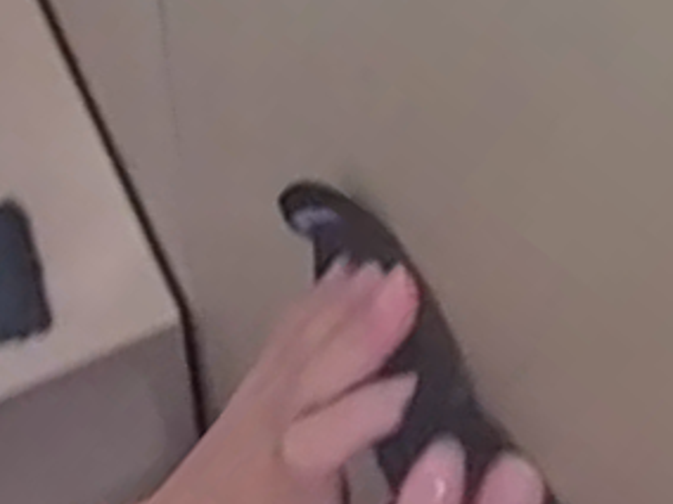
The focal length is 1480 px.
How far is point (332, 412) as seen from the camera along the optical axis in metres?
0.402

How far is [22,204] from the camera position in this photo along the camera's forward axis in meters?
1.033

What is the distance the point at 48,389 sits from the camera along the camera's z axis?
101.0 cm

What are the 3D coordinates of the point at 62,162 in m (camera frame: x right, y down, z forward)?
(-0.194, -0.064, 1.038)

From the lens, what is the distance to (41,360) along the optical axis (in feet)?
3.308

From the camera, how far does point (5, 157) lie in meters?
1.055

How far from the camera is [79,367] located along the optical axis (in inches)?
39.83

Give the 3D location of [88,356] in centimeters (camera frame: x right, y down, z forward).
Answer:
(-17.0, 7.2, 101.0)

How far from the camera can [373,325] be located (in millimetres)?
393

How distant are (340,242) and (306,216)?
1.3 centimetres

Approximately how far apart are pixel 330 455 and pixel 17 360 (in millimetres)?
644

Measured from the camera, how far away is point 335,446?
1.308ft

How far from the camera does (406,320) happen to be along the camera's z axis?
388 mm

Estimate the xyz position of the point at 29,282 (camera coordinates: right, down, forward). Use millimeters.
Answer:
(-213, 22, 1015)
